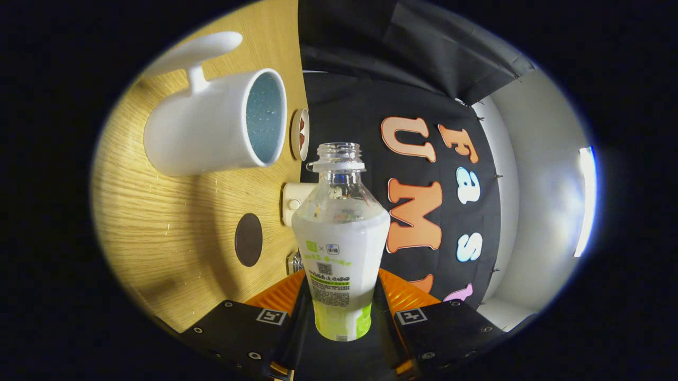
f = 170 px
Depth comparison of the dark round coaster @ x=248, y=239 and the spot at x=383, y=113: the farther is the spot at x=383, y=113.
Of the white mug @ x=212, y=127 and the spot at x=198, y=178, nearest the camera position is the white mug @ x=212, y=127.
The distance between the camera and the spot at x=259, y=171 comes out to 24.7 centimetres.
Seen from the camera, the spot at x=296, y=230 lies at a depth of 9.1 centimetres.
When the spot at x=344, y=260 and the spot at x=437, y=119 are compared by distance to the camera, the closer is the spot at x=344, y=260.
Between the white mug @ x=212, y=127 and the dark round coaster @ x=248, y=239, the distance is 20.4 centimetres.
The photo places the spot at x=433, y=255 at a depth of 70.5 centimetres.
